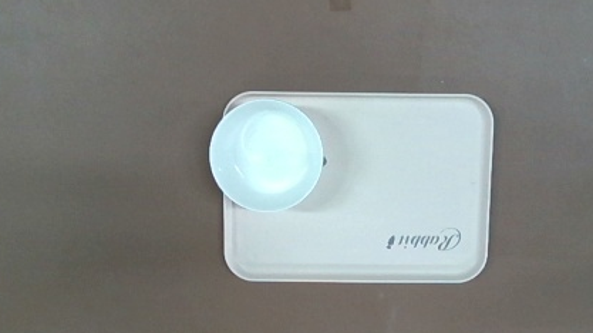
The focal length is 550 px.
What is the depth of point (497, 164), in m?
0.636
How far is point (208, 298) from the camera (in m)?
0.653
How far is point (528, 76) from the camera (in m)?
0.624
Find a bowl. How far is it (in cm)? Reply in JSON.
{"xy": [265, 147], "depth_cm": 61.4}
